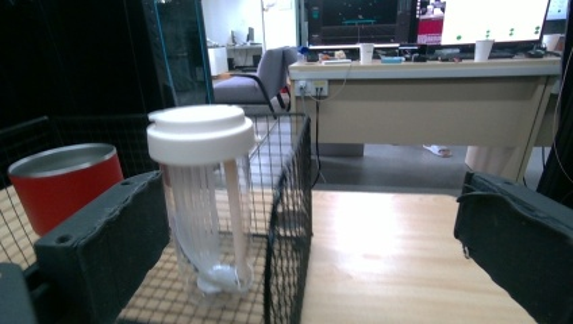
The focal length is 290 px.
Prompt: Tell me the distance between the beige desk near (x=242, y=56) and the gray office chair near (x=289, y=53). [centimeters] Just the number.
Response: 145.3

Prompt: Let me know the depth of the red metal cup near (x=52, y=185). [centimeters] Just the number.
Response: 24.2

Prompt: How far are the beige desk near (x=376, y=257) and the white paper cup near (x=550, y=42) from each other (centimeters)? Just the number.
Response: 187.0

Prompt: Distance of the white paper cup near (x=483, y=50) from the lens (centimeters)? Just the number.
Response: 139.3

